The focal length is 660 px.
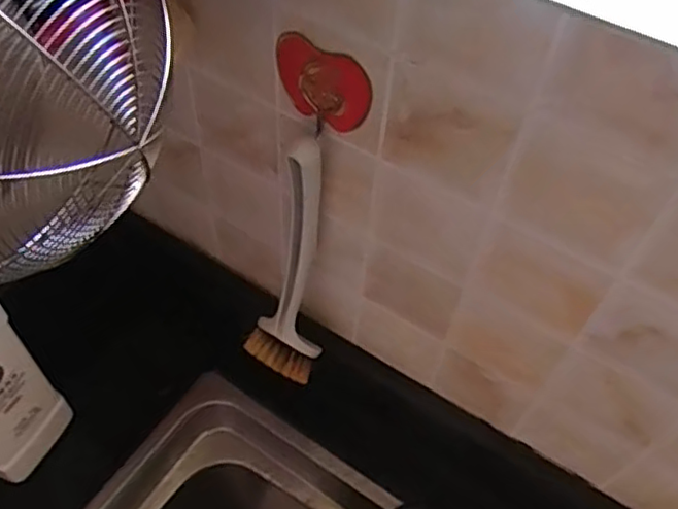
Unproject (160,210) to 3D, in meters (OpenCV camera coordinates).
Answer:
(-0.159, -0.039, 0.589)

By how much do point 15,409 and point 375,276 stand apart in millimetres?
307

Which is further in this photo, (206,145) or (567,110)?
(206,145)

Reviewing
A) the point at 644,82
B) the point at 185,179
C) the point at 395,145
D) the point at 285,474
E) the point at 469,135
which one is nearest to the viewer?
the point at 644,82

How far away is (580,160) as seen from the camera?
0.313 meters

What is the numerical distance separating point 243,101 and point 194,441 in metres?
0.362

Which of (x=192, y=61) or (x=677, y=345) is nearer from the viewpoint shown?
(x=677, y=345)

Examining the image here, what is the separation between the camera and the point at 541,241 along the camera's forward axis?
0.362 metres

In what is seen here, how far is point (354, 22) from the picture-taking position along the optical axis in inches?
13.34

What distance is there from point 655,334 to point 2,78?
0.345 metres

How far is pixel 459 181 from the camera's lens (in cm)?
36.8

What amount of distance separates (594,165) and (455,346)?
0.680ft

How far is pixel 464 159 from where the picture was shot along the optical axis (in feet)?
1.166

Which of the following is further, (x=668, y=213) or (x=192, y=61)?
(x=192, y=61)

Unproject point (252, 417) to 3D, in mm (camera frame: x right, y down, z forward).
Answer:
(-83, 157, 637)

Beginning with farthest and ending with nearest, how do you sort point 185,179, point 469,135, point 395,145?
point 185,179 > point 395,145 > point 469,135

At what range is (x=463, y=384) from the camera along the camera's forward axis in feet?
1.702

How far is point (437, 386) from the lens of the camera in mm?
548

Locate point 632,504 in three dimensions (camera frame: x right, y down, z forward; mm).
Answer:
(219, 187, 494)

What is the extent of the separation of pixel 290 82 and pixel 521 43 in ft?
0.482

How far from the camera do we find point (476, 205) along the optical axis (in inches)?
14.61

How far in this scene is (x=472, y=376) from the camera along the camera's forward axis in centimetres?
50.3

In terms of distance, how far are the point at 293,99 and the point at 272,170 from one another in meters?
0.075
